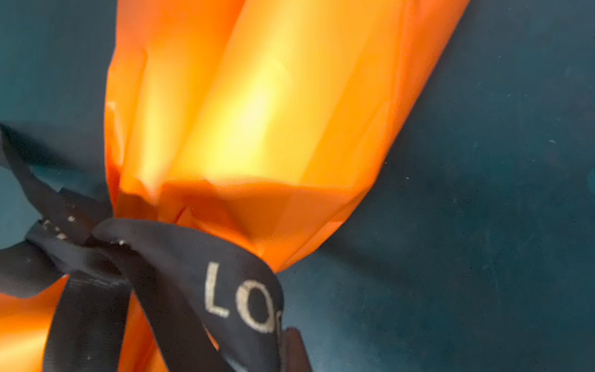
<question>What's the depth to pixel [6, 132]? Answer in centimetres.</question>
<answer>about 23.9 cm</answer>
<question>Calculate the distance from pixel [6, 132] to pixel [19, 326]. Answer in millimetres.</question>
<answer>about 159 mm</answer>
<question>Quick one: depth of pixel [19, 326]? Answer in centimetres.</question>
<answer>about 14.3 cm</answer>
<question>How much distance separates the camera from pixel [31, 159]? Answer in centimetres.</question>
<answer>about 23.4 cm</answer>
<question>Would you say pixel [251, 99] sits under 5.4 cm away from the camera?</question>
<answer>nope</answer>
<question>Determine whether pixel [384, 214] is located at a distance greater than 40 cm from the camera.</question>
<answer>nope</answer>
